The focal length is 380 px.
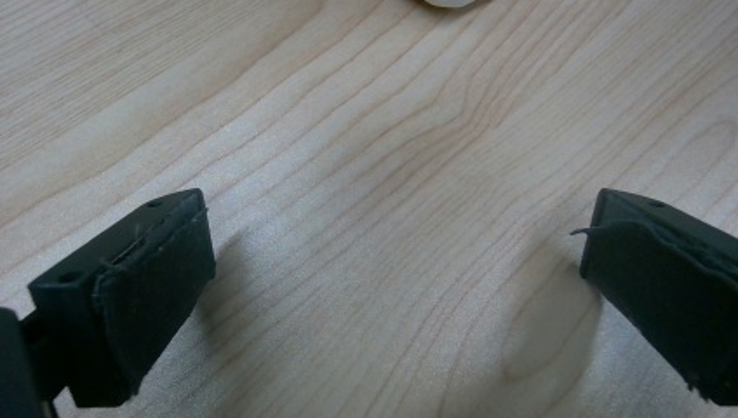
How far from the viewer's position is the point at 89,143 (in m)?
0.111

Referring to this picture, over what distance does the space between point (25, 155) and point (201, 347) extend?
0.262 feet

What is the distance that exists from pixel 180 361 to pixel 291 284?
0.102ft

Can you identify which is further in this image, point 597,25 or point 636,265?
point 597,25

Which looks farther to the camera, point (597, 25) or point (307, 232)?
point (597, 25)

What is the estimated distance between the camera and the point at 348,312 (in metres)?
0.094

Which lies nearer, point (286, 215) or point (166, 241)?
point (166, 241)

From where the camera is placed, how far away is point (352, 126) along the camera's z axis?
0.375ft

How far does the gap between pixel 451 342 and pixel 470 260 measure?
0.021 metres

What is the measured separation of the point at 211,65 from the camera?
123 mm

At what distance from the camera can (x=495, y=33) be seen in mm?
129

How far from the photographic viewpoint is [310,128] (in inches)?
4.49

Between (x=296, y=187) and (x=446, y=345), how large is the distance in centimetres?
5.7

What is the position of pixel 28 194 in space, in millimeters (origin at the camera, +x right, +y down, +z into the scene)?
(-95, -4, 105)

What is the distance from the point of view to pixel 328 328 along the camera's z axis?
92 millimetres

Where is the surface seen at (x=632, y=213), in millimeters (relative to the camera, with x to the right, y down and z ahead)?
(51, 1, 72)

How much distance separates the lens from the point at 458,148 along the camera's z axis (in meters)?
0.112

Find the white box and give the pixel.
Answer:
[448,2]
